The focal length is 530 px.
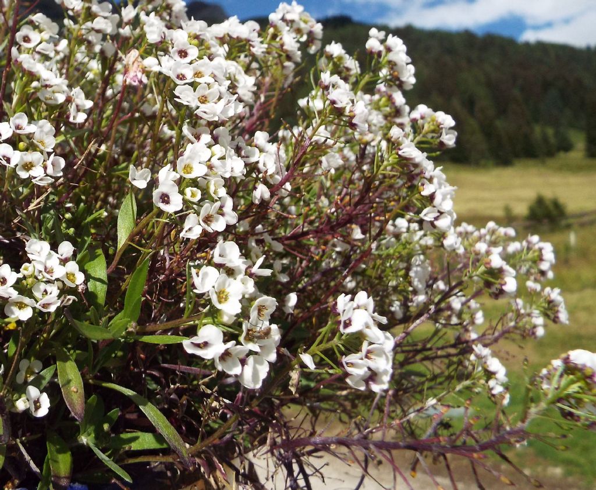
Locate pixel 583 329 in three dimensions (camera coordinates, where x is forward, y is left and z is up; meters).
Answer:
(5.91, -3.20, -0.95)

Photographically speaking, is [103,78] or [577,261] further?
[577,261]

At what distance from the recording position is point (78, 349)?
750mm

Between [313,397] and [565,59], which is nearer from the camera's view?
[313,397]

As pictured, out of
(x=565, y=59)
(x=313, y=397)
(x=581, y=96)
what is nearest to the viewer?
(x=313, y=397)

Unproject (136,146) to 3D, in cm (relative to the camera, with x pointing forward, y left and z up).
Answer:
(105, 32, 20)

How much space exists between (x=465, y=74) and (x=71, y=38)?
4911 cm

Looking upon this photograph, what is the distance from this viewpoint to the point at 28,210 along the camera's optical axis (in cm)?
75

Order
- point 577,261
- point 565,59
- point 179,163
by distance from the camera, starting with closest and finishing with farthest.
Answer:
point 179,163 < point 577,261 < point 565,59

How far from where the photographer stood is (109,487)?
74cm

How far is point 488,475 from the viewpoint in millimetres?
2057

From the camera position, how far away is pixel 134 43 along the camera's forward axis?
1015 millimetres

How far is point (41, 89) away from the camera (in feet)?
2.75

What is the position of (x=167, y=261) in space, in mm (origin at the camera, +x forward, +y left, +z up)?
(737, 182, -23)

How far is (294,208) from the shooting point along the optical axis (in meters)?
1.10

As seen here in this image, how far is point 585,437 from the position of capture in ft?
11.7

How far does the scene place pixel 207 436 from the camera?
848 millimetres

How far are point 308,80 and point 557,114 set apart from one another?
163 feet

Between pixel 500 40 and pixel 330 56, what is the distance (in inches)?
2773

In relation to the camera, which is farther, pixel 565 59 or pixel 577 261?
pixel 565 59

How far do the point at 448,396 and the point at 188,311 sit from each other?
0.60 meters

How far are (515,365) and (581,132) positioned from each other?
4820cm

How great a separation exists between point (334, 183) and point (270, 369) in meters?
0.55
